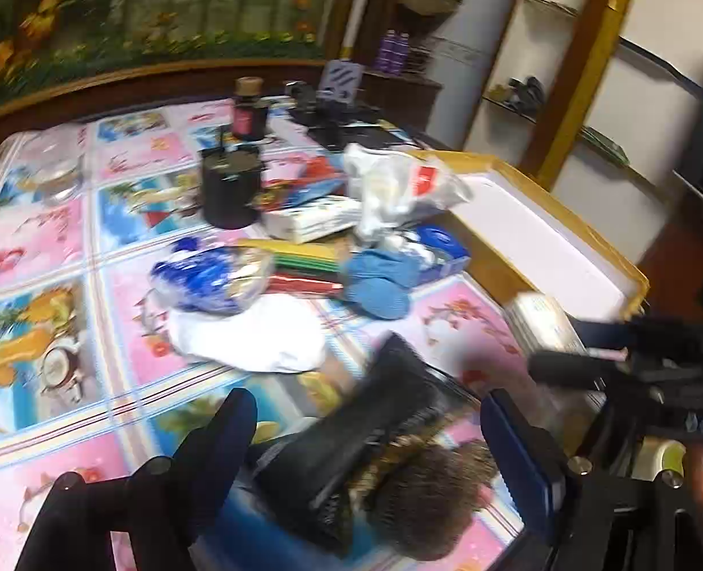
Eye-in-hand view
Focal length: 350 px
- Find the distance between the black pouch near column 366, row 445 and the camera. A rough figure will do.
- Its depth is about 15 centimetres.
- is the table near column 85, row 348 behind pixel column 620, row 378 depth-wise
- Yes
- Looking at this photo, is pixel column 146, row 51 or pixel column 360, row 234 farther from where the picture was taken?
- Pixel column 146, row 51.
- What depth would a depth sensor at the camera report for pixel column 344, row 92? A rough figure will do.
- That's 52 centimetres.
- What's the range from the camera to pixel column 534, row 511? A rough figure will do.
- Pixel column 534, row 511 sits about 6 centimetres away.
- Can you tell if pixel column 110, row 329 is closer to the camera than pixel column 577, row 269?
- Yes
